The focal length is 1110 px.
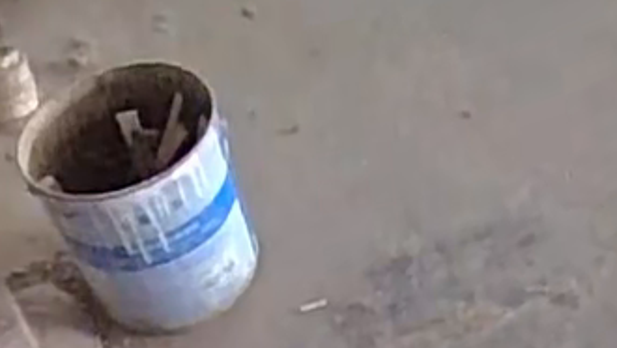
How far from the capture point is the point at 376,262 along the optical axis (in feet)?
5.870

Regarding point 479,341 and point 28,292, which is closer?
point 479,341

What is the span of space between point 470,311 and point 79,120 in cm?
66.4

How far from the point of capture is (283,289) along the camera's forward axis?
1.817 meters

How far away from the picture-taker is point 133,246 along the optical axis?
1.647 m

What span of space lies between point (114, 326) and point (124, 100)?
0.360 metres

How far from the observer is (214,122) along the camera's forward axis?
1693 millimetres

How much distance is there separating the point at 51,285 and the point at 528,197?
812 mm

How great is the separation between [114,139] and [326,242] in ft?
1.261

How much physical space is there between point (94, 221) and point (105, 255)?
4.02 inches

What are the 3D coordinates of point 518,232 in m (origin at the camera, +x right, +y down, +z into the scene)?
(0.345, 0.098, 1.809)

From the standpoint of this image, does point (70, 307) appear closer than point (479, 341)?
No

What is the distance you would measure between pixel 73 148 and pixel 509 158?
0.707 metres

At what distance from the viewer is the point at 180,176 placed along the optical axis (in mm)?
1609

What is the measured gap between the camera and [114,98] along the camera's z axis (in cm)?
174.3

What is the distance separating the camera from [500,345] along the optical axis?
1647 mm

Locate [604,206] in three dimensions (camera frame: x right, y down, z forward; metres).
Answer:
(0.493, 0.056, 1.818)

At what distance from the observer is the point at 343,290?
176.4cm

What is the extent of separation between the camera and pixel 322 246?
1857 mm

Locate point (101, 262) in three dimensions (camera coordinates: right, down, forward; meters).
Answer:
(-0.309, 0.133, 1.730)
